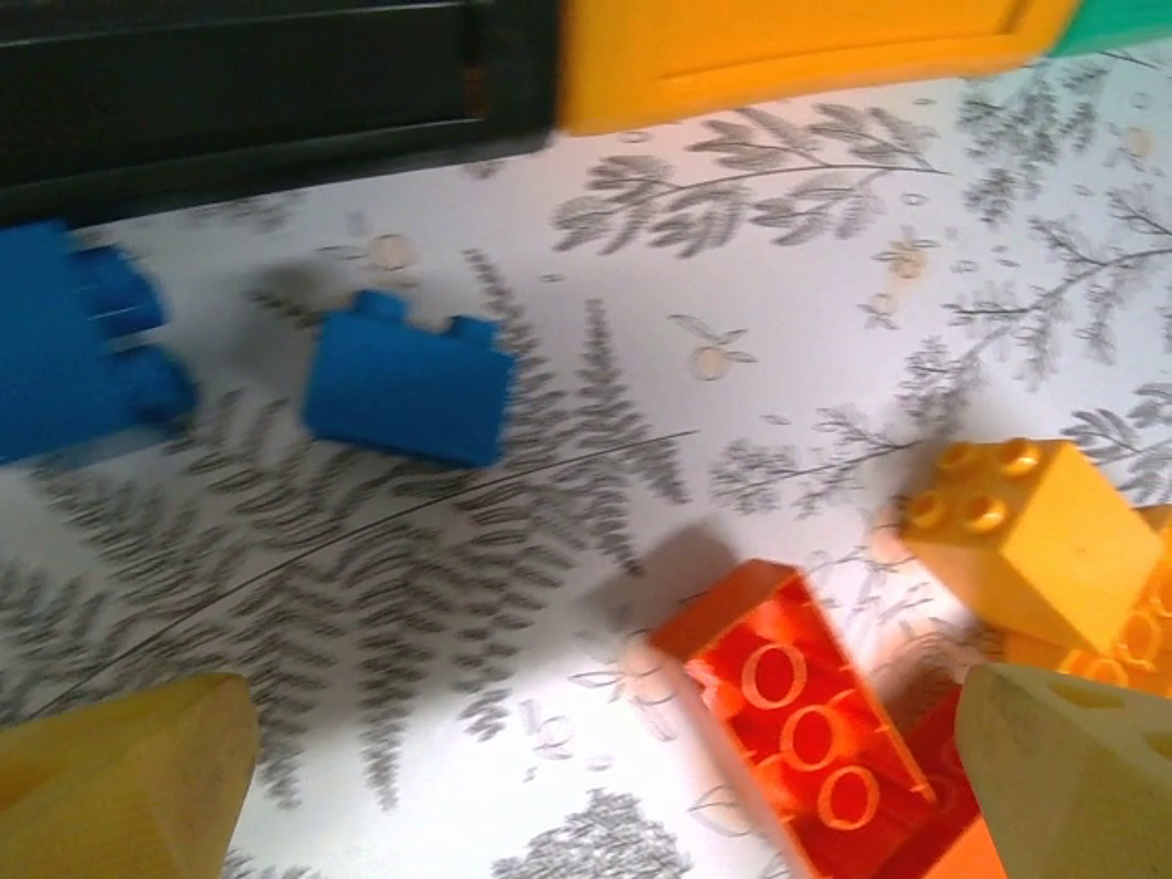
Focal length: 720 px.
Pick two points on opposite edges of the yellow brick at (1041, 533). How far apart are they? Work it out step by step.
Real size ≈ 4.4 cm
Opposite edges: (971, 608), (1099, 472)
Size in pixels = √((1099 − 971)² + (608 − 472)²) = 187 px
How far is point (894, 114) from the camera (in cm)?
18.5
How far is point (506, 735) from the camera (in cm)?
14.6
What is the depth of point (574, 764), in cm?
15.0
